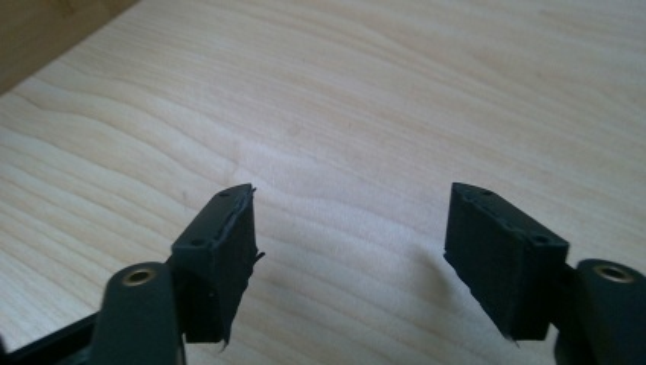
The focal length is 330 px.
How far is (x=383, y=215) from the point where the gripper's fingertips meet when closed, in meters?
0.018

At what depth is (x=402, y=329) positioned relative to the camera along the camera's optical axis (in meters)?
0.102

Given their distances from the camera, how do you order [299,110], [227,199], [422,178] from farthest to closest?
1. [299,110]
2. [422,178]
3. [227,199]

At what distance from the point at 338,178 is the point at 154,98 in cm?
10.1

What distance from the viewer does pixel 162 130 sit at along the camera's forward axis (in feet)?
0.492

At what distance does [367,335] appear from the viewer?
0.102 metres

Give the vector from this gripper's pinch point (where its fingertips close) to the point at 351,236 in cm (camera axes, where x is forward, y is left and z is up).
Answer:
(0.7, -0.1, -1.3)

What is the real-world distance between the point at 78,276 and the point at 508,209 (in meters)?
0.137

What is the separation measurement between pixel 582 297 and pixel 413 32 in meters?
0.160

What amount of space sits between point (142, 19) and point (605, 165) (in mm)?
249

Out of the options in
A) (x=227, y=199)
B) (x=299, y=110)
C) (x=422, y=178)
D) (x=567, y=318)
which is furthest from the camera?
(x=299, y=110)

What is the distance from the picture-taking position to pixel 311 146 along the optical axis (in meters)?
0.142

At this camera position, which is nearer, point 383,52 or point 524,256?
point 524,256

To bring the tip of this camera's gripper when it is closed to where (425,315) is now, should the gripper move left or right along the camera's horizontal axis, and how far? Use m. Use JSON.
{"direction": "right", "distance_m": 0.024}

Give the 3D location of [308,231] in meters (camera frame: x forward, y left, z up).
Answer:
(0.121, 0.005, -0.018)

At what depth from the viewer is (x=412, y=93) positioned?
15.6 cm

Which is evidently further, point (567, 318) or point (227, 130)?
point (227, 130)

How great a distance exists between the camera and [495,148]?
13.8 cm

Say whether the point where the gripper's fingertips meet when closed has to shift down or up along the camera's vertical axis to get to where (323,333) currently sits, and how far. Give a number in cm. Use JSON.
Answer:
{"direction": "down", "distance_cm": 4.1}

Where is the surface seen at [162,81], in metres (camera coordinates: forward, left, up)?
(0.167, 0.081, 0.051)

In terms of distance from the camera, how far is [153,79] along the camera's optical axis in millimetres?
168

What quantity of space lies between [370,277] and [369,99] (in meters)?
0.084

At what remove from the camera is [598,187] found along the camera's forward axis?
12.6cm

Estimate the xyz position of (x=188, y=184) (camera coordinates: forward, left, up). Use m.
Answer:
(0.134, 0.054, -0.001)

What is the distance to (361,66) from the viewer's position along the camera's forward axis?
6.61 inches

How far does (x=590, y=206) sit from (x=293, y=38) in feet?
0.516

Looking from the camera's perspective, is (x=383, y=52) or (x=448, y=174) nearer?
(x=448, y=174)
